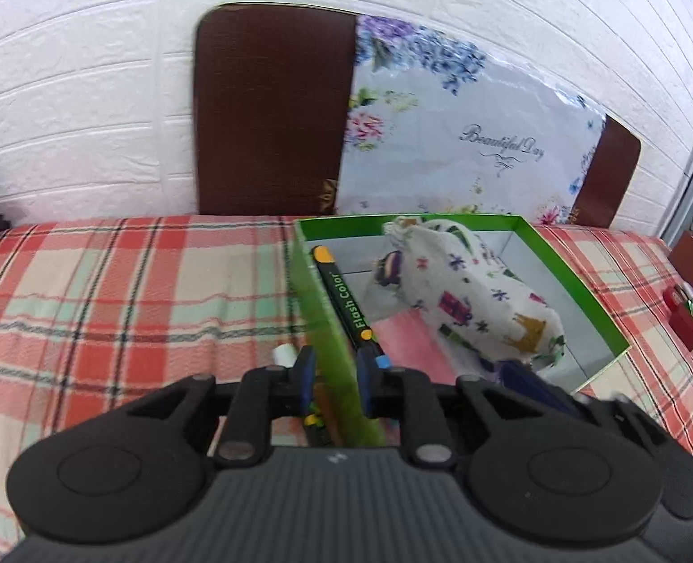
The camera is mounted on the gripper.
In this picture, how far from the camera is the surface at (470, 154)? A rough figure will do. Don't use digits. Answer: forty-two centimetres
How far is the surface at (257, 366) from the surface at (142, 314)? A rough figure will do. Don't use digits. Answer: twelve centimetres
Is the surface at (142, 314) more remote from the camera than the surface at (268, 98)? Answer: no
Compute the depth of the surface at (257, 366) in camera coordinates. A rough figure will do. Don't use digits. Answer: twenty-four centimetres
